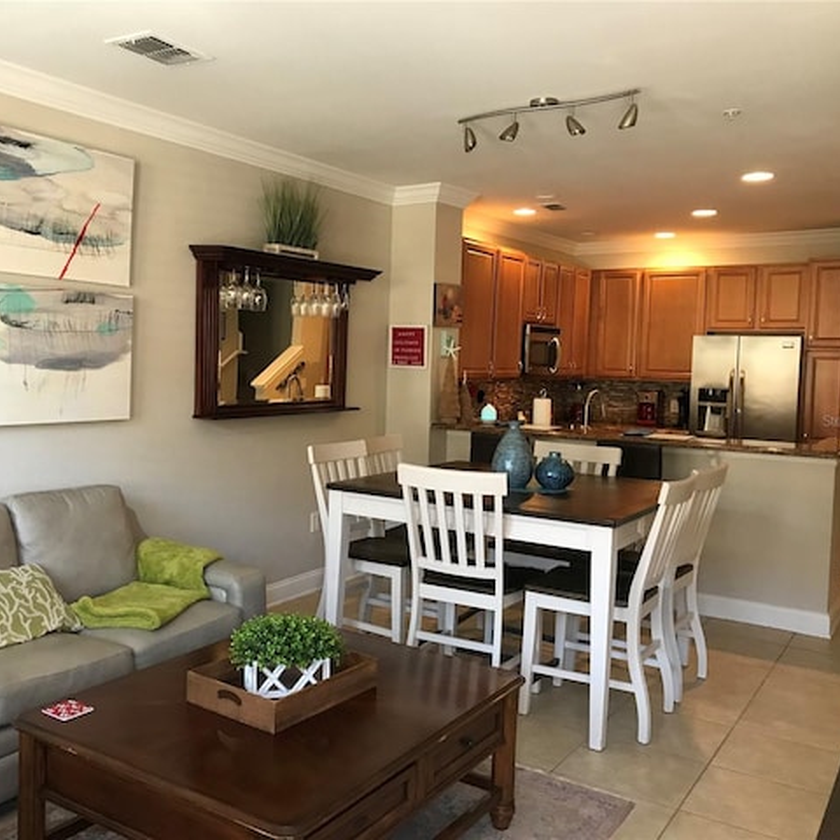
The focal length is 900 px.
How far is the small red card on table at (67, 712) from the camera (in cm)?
235.4
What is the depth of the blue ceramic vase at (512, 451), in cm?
396.7
